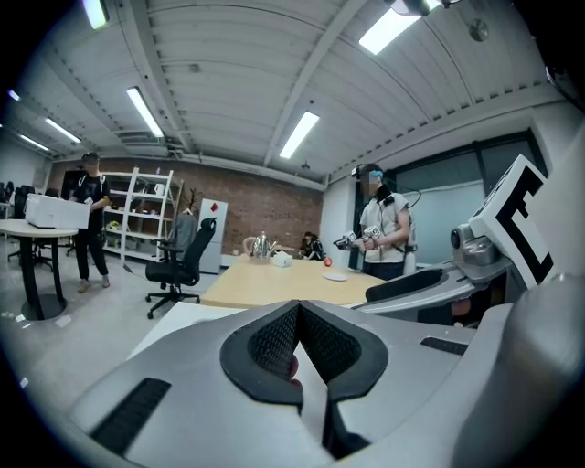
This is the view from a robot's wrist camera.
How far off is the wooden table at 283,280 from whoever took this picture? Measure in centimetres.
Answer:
66.5
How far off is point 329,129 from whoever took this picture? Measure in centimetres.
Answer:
198.5
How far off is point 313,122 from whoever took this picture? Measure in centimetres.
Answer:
154.4
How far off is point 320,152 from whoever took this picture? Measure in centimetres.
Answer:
268.0
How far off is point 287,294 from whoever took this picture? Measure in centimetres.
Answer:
48.8
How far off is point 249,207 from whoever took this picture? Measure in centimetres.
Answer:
329.4
